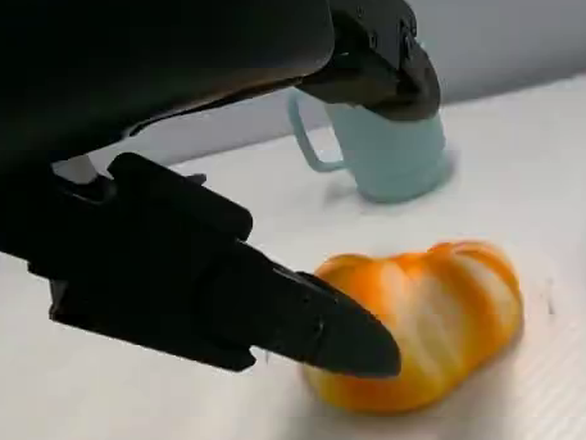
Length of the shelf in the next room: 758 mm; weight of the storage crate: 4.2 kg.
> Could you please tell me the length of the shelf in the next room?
The shelf in the next room is 758 mm long.
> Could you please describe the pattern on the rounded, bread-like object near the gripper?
Pale streaks over orange
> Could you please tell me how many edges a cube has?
A cube has 12 edges.
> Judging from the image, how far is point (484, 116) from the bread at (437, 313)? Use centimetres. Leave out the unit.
26.2
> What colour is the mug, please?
Pale blue-green
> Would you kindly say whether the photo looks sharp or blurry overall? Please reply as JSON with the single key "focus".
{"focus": "blurry"}
